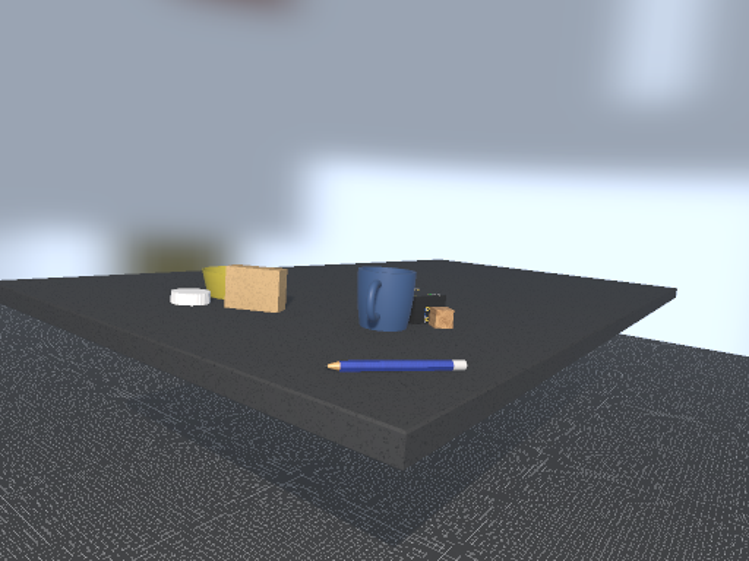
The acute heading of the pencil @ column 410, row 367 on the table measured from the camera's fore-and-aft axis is 75°.
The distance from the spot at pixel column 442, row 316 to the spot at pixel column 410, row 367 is 22.3cm.
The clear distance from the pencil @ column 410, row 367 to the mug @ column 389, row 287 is 13.3cm.
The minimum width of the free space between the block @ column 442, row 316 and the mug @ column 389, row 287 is 3.5cm.
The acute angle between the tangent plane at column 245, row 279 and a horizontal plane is 90°.
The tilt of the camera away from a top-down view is 83°.
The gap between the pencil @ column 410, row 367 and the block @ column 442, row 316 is 18.8cm.
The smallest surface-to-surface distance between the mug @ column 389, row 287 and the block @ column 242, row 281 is 11.5cm.
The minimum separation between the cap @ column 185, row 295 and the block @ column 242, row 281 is 3.1cm.
